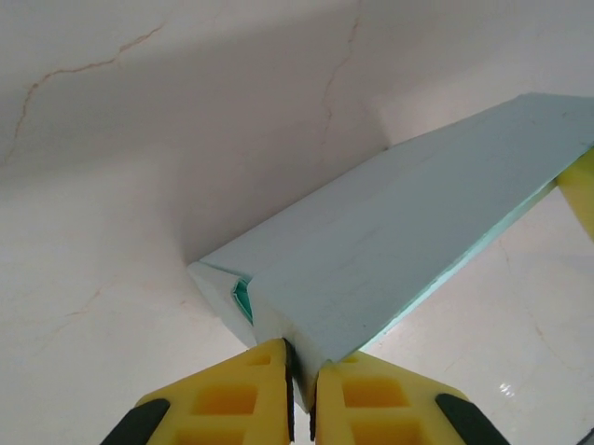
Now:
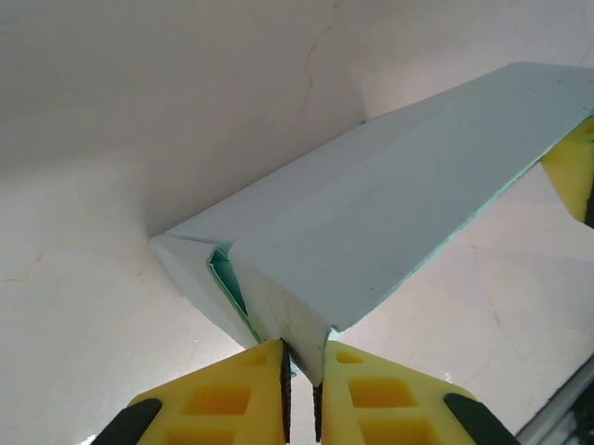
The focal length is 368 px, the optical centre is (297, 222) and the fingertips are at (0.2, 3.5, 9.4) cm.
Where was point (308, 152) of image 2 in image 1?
[331, 180]
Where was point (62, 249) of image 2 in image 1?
[115, 284]
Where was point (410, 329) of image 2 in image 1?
[446, 343]
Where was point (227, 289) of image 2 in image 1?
[248, 314]
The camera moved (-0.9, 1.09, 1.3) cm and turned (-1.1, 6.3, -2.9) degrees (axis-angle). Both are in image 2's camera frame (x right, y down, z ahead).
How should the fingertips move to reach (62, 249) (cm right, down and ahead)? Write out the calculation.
In image 1: (115, 284)
Lens distortion: small
With the camera's turn undone = (115, 284) rotated by (1.1, -6.3, 2.9) degrees = (59, 270)
Parallax in y = 270 - 249 = 21 px
Pixels from centre = 270 - 222 = 48 px
Depth = (focal length * move down - pixels from centre * move ahead) / parallax = (368 * 1.09 - 48 * 1.3) / 21 = (401.12 - 62.4) / 21 = 338.72 / 21 = 16.1 cm
Right of the camera = (x - centre x) * depth / focal length = (62 - 297) * 16.1 / 368 = -10.3 cm
Down from the camera = (y - centre y) * depth / focal length = (249 - 222) * 16.1 / 368 = 1.2 cm
From the fingertips = (right, down, depth) - fingertips = (-10.3, 1.2, 16.1) - (0.2, 3.5, 9.4) = (-10.5, -2.3, 6.7) cm
Is that point where the fingertips would close? no
